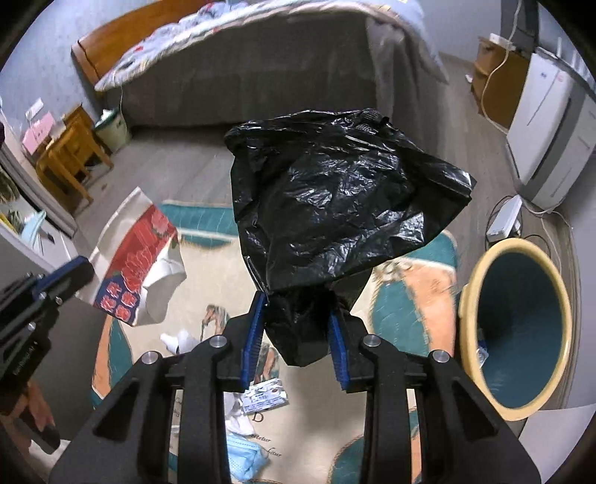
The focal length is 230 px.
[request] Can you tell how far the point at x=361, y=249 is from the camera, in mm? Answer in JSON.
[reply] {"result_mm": 85}
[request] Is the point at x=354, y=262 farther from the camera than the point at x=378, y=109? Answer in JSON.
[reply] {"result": false}
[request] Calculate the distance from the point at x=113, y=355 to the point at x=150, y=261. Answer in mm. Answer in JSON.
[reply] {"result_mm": 271}
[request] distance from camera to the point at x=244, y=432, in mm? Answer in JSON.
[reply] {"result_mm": 186}
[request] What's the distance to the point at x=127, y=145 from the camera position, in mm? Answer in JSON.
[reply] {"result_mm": 1112}
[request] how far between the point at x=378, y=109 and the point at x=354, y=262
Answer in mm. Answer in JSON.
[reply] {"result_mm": 495}
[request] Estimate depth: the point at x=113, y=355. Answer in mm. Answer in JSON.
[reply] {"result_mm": 248}
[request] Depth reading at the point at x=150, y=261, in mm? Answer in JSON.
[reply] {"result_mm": 141}
